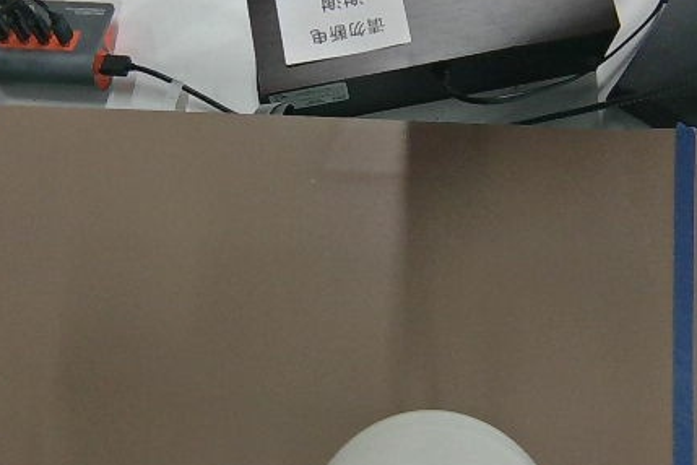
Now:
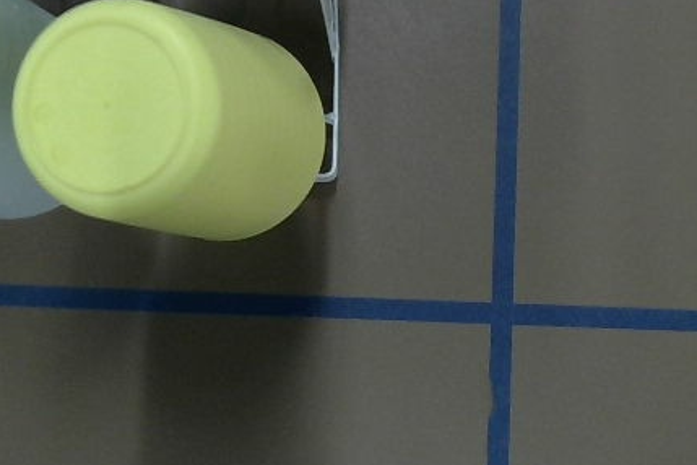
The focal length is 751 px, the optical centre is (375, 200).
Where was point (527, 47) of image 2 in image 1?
out of view
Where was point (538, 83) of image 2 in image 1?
out of view
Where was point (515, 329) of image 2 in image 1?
out of view
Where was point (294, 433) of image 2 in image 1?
out of view
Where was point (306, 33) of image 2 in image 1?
out of view
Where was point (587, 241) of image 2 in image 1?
out of view
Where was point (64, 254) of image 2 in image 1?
out of view
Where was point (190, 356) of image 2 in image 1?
out of view
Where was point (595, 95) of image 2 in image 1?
out of view
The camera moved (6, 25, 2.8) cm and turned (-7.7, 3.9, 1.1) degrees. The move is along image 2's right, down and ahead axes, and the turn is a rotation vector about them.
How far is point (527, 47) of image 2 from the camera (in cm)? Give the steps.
Same point in image 1: out of view, so can't triangulate
Estimated depth: about 35.5 cm
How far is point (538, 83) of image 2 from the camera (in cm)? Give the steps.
Same point in image 1: out of view, so can't triangulate
Estimated depth: about 35.4 cm
